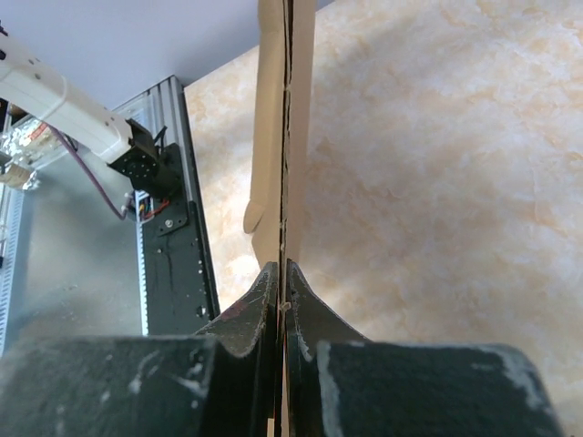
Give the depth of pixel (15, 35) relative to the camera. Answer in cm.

67.6

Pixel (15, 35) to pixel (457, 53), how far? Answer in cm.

80.5

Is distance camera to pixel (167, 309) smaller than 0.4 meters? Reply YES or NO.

NO

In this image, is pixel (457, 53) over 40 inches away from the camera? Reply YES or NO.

NO

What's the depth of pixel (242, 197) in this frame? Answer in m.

0.621

